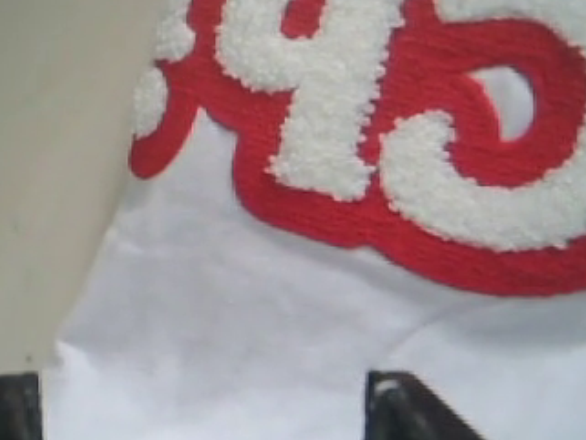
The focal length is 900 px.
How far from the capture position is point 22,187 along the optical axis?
271 mm

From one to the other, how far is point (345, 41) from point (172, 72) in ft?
0.17

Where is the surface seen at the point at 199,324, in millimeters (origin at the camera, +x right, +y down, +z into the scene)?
(-26, 29, 250)

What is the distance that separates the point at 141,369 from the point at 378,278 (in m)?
0.07

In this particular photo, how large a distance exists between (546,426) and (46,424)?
14.0cm

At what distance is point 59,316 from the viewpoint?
0.868 ft

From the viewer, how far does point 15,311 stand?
0.27 m

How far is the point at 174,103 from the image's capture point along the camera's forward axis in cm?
25.1

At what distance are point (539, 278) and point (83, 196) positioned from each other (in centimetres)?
12.9

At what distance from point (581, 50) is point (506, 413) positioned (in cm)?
8.7

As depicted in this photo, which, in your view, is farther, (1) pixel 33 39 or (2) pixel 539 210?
(1) pixel 33 39

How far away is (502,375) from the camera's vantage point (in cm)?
22.4

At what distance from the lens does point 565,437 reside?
0.22 m

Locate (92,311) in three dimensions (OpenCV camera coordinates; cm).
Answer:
(-5.9, 2.7, 26.1)

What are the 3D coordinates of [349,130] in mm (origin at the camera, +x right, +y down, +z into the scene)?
(14, -23, 235)

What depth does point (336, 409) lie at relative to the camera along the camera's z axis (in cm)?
23.6

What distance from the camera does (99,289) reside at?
0.26 meters

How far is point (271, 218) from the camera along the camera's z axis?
24.2 centimetres
